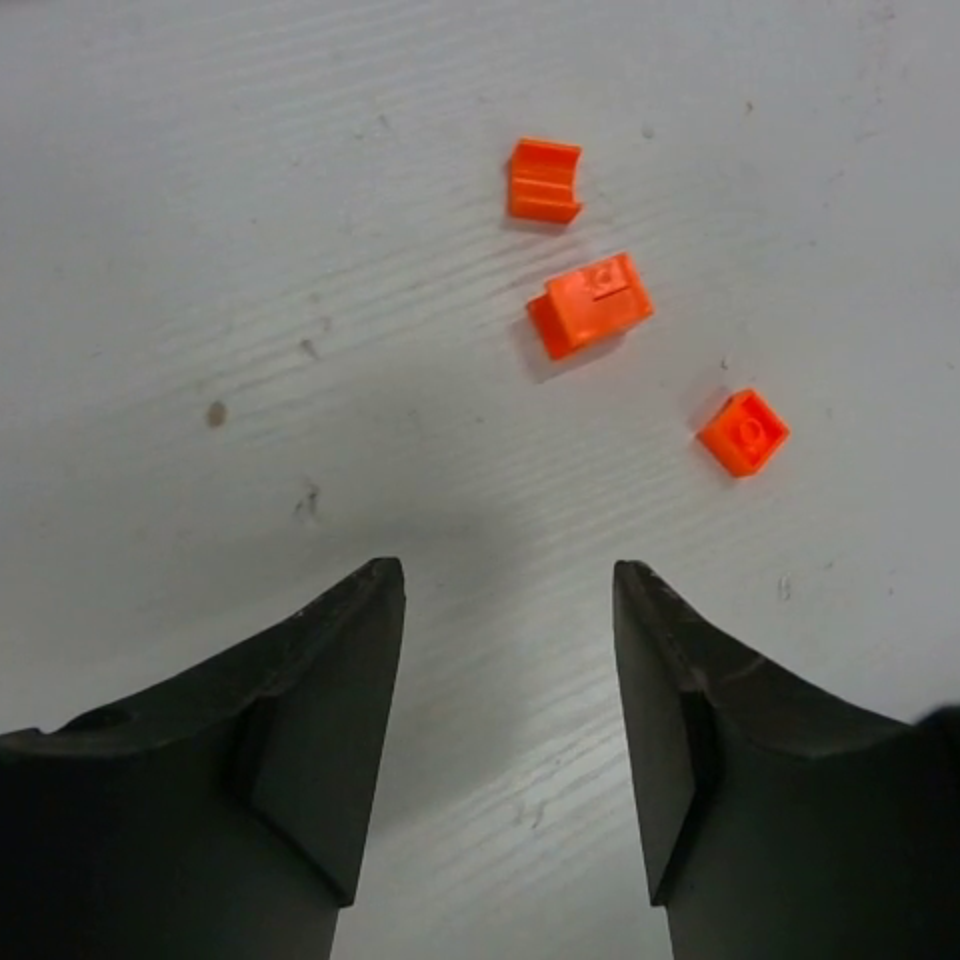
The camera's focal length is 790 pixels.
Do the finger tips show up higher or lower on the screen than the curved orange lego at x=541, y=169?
lower
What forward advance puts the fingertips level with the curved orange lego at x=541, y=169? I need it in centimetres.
approximately 9.8 cm
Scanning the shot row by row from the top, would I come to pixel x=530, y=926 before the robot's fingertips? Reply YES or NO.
NO
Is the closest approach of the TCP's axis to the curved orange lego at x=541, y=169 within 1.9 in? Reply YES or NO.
YES
